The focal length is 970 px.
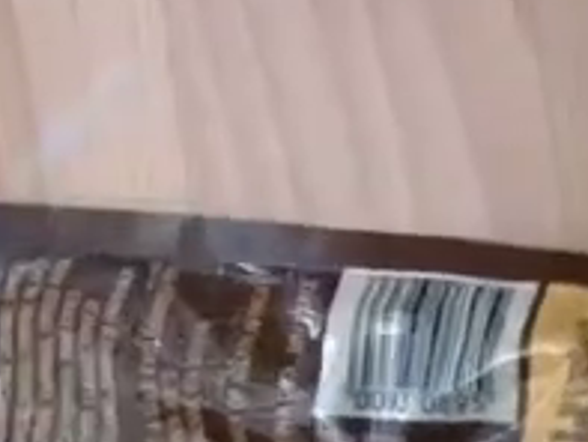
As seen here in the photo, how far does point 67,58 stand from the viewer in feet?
0.45

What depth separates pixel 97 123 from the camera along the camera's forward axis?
0.441 feet

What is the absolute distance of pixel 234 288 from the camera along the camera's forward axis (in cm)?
11.2

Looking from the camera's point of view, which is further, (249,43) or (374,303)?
(249,43)

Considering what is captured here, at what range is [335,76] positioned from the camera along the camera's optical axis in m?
0.12

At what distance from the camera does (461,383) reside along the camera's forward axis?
0.09m

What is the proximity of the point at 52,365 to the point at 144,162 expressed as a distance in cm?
2.9

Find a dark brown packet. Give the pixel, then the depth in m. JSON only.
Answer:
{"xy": [132, 407], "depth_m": 0.111}

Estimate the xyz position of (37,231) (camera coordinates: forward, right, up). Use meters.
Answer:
(0.130, -0.031, -0.002)

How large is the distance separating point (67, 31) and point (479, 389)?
0.08 metres

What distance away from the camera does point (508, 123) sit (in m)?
0.12

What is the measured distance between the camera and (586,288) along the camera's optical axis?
0.09 metres

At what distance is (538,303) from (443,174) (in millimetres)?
30

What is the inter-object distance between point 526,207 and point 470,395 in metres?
0.03

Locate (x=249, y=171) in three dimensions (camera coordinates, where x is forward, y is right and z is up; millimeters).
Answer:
(127, -5, 6)

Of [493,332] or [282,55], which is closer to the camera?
[493,332]

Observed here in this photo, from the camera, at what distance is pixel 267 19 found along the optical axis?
0.13 metres
